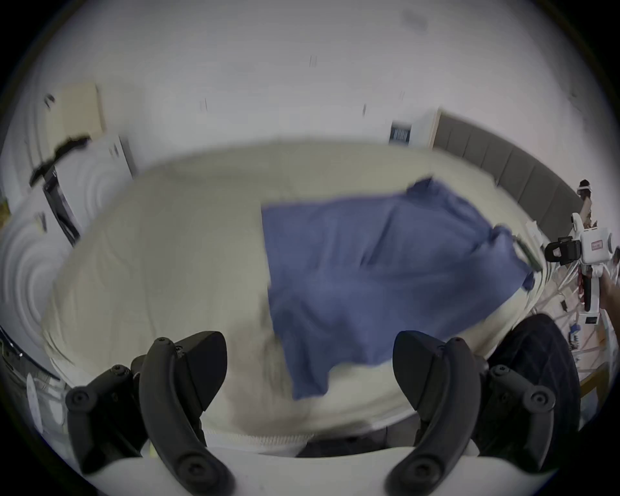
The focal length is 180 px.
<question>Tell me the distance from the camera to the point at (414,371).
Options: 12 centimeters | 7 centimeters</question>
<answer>7 centimeters</answer>
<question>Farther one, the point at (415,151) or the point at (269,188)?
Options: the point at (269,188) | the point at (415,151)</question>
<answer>the point at (415,151)</answer>
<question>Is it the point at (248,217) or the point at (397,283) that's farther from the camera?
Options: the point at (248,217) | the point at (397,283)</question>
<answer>the point at (248,217)</answer>
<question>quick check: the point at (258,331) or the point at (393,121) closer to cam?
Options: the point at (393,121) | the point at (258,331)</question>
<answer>the point at (258,331)</answer>
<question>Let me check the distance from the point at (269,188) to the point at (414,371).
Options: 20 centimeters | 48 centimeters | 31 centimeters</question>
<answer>48 centimeters</answer>
